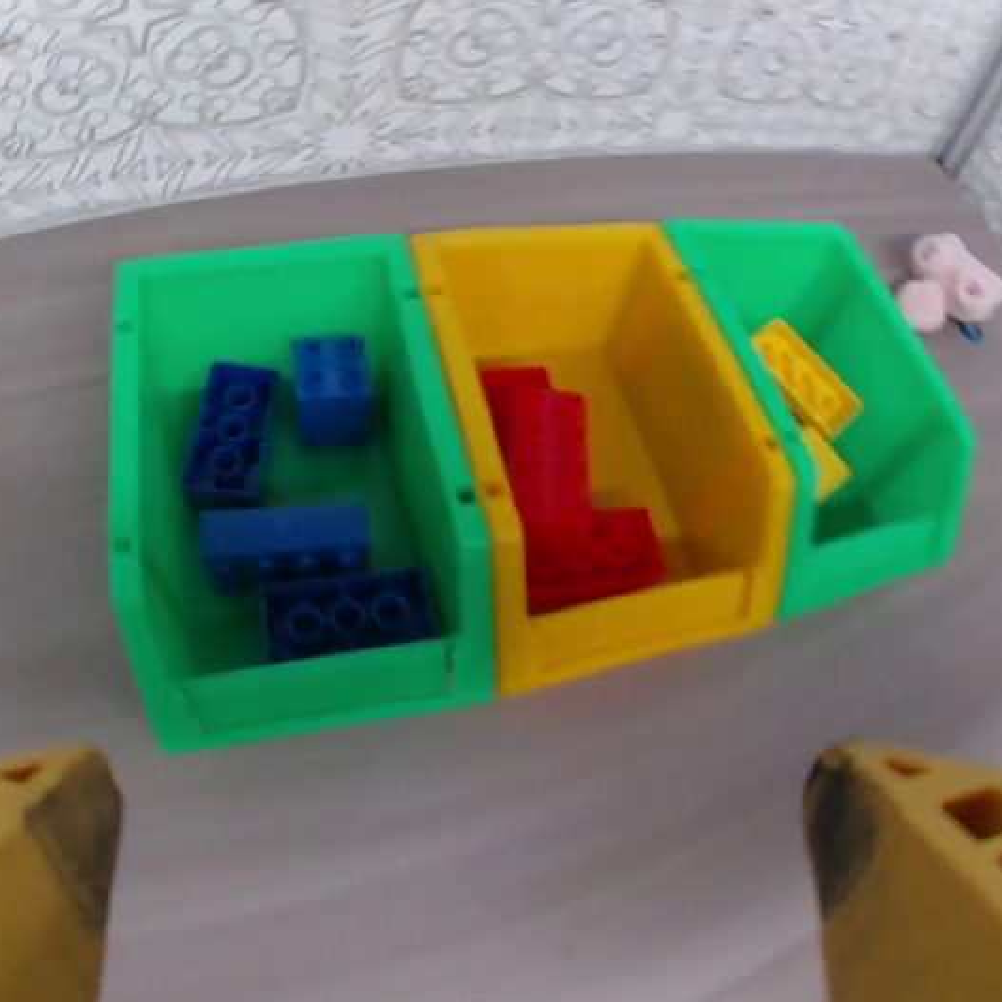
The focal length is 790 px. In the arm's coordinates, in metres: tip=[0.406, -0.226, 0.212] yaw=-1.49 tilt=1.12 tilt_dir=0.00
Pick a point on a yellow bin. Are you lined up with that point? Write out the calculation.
Yellow bin: pixel (596, 305)
Spot straight below the gripper: (361, 876)
Offset right in the image ≈ 0.098 m
Offset up in the image ≈ 0.253 m
Image right, in the arm's axes = (cos(yaw), sin(yaw)) = (cos(-1.49), sin(-1.49)) = (0.081, -0.997)
Image up, in the arm's axes = (-sin(yaw), cos(yaw)) = (0.997, 0.081)
Move = offset right * image right + offset up * image up = 0.098 * (0.081, -0.997) + 0.253 * (0.997, 0.081) = (0.260, -0.077) m
Goal = tip + move = (0.406, -0.226) + (0.260, -0.077) = (0.666, -0.303) m
Distance to move = sqrt(0.260^2 + (-0.077)^2) = 0.271 m
Lined up (within 0.02 m)? 0.271 >= 0.02, so no
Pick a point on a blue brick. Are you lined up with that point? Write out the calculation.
Blue brick: pixel (259, 543)
Spot straight below the gripper: (361, 876)
Offset right in the image ≈ -0.045 m
Offset up in the image ≈ 0.117 m
Image right, in the arm's axes = (cos(yaw), sin(yaw)) = (cos(-1.49), sin(-1.49)) = (0.081, -0.997)
Image up, in the arm's axes = (-sin(yaw), cos(yaw)) = (0.997, 0.081)
Move = offset right * image right + offset up * image up = -0.045 * (0.081, -0.997) + 0.117 * (0.997, 0.081) = (0.113, 0.054) m
Goal = tip + move = (0.406, -0.226) + (0.113, 0.054) = (0.519, -0.172) m
Distance to move = sqrt(0.113^2 + 0.054^2) = 0.125 m
Lined up (within 0.02 m)? 0.125 >= 0.02, so no
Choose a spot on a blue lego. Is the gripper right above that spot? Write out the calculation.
Blue lego: pixel (333, 380)
Spot straight below the gripper: (361, 876)
Offset right in the image ≈ -0.023 m
Offset up in the image ≈ 0.188 m
Image right, in the arm's axes = (cos(yaw), sin(yaw)) = (cos(-1.49), sin(-1.49)) = (0.081, -0.997)
Image up, in the arm's axes = (-sin(yaw), cos(yaw)) = (0.997, 0.081)
Move = offset right * image right + offset up * image up = -0.023 * (0.081, -0.997) + 0.188 * (0.997, 0.081) = (0.186, 0.038) m
Goal = tip + move = (0.406, -0.226) + (0.186, 0.038) = (0.592, -0.188) m
Distance to move = sqrt(0.186^2 + 0.038^2) = 0.190 m
Lined up (within 0.02 m)? 0.190 >= 0.02, so no
